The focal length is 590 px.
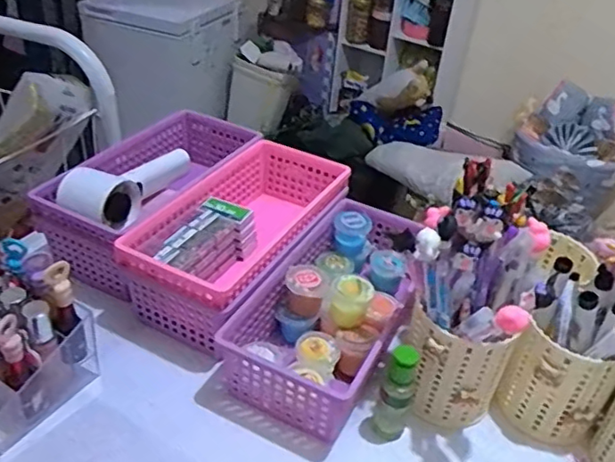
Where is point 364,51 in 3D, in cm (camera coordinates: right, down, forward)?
(23.2, -73.7, 243.5)

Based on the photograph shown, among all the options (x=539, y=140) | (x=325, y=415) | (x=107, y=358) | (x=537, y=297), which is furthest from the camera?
(x=539, y=140)

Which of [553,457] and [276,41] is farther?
[276,41]

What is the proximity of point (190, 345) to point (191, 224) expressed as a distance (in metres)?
0.110

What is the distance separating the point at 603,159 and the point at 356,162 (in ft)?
2.921

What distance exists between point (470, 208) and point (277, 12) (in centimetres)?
209.3

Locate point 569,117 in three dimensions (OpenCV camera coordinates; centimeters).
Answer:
(93.6, -40.7, 212.3)

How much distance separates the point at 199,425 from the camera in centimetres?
47.3

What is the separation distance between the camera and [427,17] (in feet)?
7.343

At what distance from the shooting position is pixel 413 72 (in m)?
2.169

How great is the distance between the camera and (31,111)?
63.1 cm

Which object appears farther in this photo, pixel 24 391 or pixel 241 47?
pixel 241 47

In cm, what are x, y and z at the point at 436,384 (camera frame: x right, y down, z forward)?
(10.3, 12.3, 47.4)

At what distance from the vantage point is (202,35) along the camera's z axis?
206.5cm

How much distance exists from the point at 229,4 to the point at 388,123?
736 mm

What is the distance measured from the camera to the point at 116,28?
1829mm

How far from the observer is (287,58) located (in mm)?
2268

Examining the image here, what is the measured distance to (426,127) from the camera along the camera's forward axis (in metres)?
2.223

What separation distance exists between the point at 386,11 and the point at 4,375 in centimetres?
217.7

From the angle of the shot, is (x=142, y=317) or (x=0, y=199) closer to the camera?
(x=142, y=317)

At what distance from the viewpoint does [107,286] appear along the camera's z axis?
1.872ft

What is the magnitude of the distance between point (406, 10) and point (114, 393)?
2.085m

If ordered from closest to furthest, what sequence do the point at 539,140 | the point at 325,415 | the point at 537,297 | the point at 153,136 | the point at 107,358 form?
the point at 537,297, the point at 325,415, the point at 107,358, the point at 153,136, the point at 539,140
